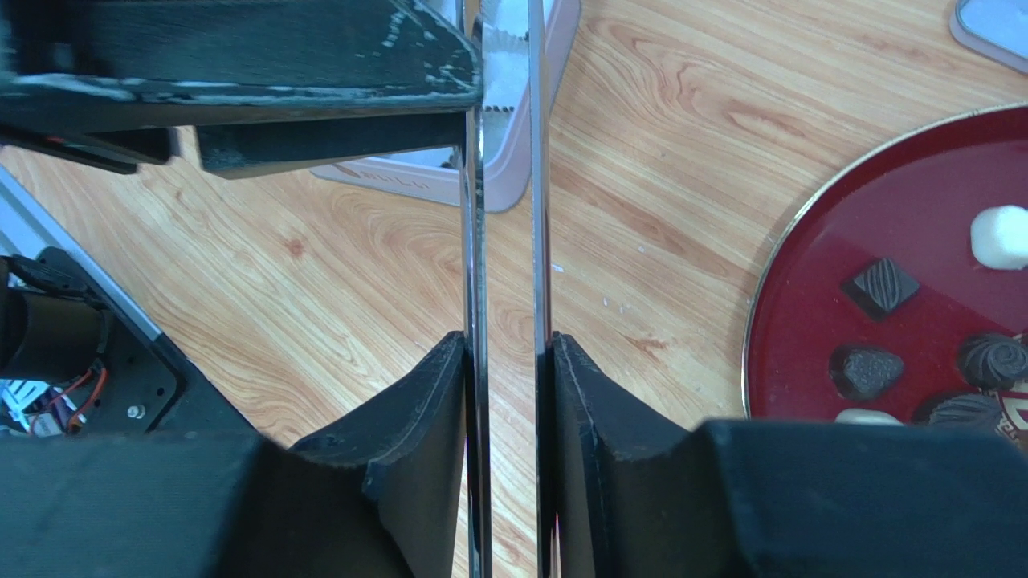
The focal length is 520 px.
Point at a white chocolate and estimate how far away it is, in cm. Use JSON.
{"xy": [1001, 221], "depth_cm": 26.7}
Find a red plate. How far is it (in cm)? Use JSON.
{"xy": [894, 209], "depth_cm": 29.0}
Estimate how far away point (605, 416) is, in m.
0.085
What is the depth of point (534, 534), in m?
0.301
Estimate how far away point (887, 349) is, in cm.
27.6
